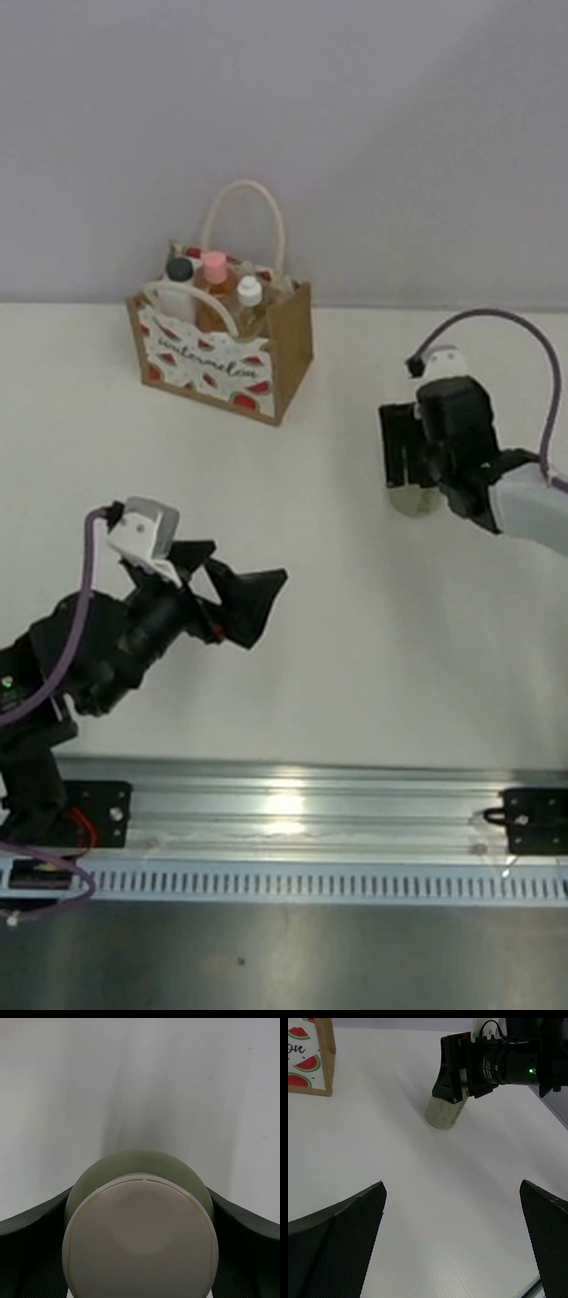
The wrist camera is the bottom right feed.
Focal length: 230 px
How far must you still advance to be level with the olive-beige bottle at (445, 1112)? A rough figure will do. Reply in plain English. The approach-axis offset between the TCP and the olive-beige bottle at (445, 1112) is 28 cm.
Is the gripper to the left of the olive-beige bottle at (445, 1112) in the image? No
